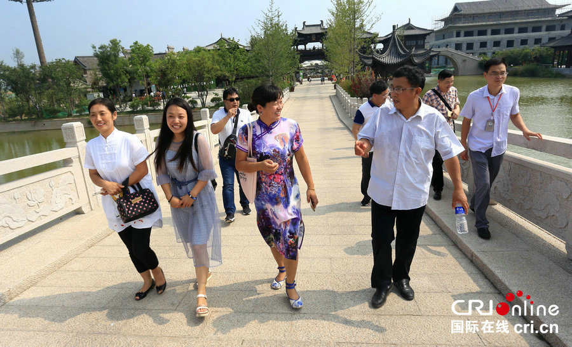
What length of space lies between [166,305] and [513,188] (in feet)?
12.1

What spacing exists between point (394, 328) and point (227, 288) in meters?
1.40

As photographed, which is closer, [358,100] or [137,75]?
[358,100]

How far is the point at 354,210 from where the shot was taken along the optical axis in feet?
15.7

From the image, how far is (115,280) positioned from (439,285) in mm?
2924

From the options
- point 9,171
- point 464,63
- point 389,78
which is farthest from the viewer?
point 464,63

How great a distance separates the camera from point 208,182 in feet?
8.84

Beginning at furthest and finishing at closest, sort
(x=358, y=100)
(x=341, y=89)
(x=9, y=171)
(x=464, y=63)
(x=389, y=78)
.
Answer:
(x=464, y=63) → (x=389, y=78) → (x=341, y=89) → (x=358, y=100) → (x=9, y=171)

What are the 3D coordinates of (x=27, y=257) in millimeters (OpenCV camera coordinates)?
(-2759, 893, 3588)

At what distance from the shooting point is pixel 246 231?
419 centimetres

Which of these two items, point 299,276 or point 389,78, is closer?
point 299,276

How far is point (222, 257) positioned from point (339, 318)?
1507mm

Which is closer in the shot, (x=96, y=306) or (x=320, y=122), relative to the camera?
(x=96, y=306)

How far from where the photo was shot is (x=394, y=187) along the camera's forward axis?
93.0 inches

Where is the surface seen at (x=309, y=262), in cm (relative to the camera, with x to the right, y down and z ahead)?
(24, 88, 335)

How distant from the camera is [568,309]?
2289 millimetres

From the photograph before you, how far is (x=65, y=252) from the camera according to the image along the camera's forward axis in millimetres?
3604

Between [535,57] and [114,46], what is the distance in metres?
48.4

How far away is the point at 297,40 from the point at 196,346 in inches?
2132

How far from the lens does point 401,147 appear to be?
2316 millimetres

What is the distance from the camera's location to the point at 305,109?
2192 cm

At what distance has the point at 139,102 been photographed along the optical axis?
31672mm

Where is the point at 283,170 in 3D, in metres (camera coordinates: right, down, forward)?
(-0.02, -0.02, 2.39)
